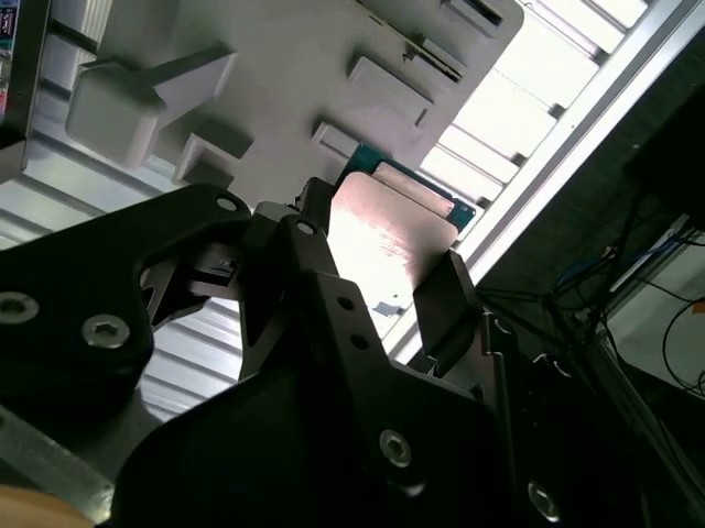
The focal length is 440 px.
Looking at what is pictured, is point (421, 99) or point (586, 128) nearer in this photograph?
point (421, 99)

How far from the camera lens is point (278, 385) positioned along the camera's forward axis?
0.07m

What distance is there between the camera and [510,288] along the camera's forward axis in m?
1.37

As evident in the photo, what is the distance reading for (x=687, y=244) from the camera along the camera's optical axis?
1.14 m

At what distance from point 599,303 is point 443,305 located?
1.15m

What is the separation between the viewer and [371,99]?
287 millimetres

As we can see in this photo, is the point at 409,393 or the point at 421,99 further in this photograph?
the point at 421,99

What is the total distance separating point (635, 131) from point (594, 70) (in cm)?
102.0

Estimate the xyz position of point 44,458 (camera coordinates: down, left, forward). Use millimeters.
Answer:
(25, 39, 55)

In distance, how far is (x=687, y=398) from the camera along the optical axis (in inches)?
58.46

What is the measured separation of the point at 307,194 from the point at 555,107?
0.786 ft

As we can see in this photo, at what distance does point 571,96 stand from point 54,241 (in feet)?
1.03

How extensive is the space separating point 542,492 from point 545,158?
11.52 inches

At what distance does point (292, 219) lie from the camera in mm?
110

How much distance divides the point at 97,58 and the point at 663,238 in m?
1.15

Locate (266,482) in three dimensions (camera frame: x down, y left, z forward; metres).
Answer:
(0.029, 0.011, 0.058)

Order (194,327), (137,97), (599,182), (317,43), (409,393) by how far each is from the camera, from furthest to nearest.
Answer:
1. (599,182)
2. (194,327)
3. (317,43)
4. (137,97)
5. (409,393)

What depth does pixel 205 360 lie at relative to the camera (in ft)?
1.40

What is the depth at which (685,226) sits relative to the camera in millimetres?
979

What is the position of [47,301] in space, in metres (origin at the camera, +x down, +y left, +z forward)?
(0.006, 0.043, 0.062)

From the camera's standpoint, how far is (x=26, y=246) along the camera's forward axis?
0.07 meters

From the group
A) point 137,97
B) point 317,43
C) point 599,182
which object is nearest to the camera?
point 137,97

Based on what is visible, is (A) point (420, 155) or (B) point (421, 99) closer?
(B) point (421, 99)
